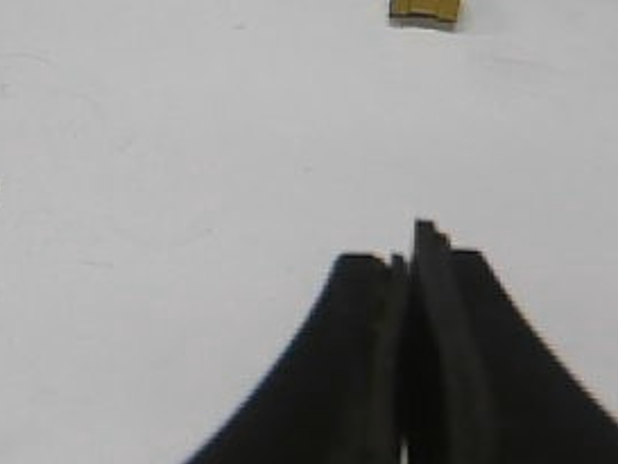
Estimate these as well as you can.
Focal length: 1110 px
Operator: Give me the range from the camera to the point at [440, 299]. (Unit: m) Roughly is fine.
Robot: It's 0.11 m away.
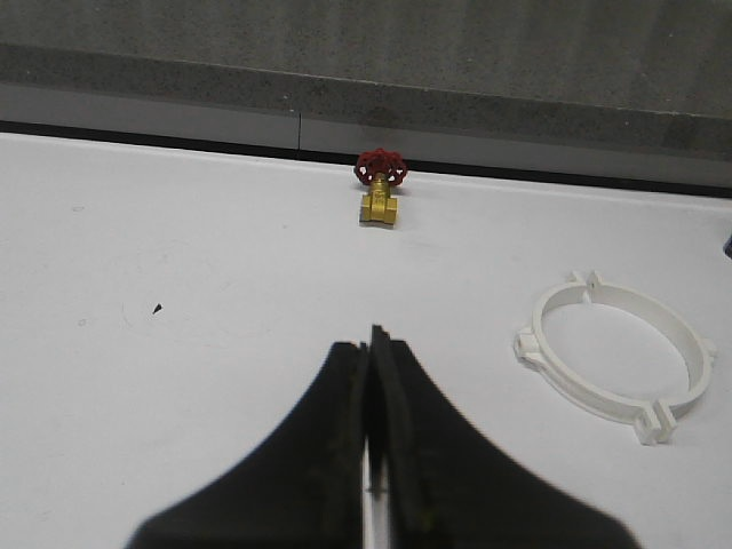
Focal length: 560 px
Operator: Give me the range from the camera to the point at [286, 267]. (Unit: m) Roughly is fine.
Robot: It's 0.47 m away.
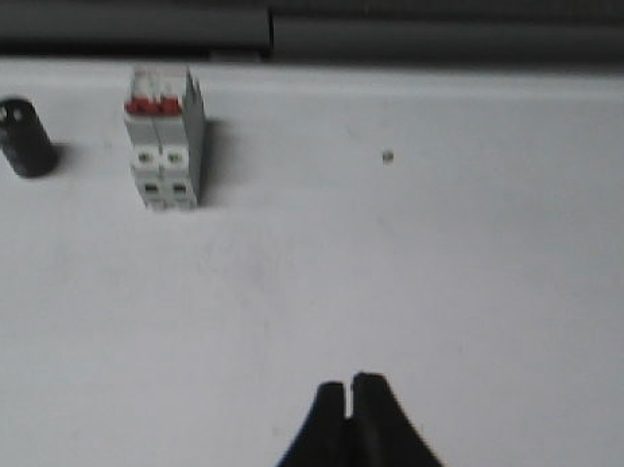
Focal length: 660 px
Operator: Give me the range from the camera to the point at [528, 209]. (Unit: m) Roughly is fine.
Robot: It's 0.45 m away.
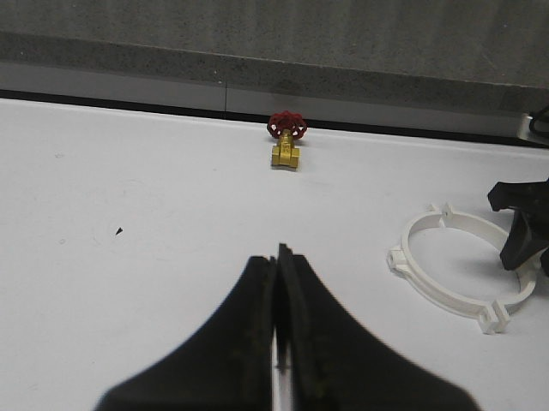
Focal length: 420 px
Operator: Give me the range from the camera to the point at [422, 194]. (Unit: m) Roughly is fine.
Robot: It's 0.51 m away.
